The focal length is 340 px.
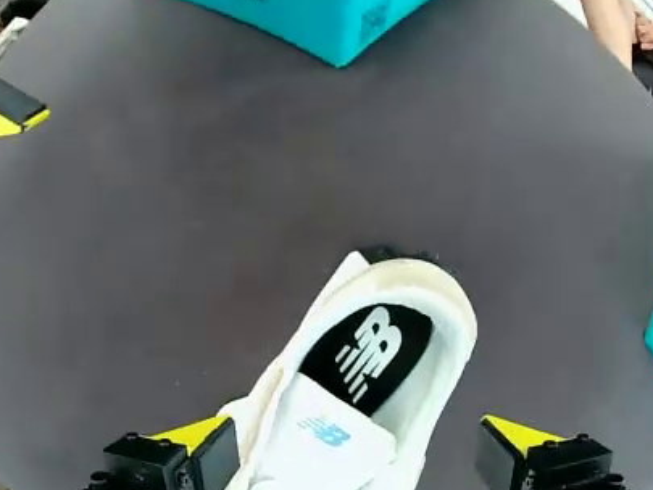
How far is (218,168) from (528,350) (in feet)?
0.972

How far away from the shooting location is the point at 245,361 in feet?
0.787

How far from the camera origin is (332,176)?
0.850ft

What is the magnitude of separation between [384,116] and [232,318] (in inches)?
7.87

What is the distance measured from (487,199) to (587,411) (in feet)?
0.763

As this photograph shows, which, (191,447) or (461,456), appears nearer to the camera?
(191,447)

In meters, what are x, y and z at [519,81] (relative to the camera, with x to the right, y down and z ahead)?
(0.186, -0.175, 0.274)

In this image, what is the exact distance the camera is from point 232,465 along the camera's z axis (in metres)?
0.091

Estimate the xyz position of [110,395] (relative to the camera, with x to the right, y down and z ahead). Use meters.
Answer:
(-0.197, 0.123, 0.236)

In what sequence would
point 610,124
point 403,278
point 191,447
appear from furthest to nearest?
1. point 610,124
2. point 403,278
3. point 191,447

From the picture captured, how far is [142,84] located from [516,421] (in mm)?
469

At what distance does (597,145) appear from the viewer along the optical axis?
0.266 meters

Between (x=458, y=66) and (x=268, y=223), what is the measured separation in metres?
0.228

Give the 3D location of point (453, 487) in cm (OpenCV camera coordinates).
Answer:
(10.7, 20.6, 22.1)

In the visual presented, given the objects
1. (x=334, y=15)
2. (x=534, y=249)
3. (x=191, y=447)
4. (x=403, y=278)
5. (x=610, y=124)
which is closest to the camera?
(x=191, y=447)

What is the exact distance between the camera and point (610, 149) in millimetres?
266

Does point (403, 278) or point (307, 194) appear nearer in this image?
point (403, 278)

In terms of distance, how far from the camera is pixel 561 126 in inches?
10.56

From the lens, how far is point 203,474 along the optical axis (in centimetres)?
6.9

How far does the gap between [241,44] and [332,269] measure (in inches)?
9.18

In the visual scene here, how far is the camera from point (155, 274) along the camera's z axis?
25.0 centimetres

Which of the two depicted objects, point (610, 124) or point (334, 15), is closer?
point (334, 15)

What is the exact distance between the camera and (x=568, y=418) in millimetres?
228
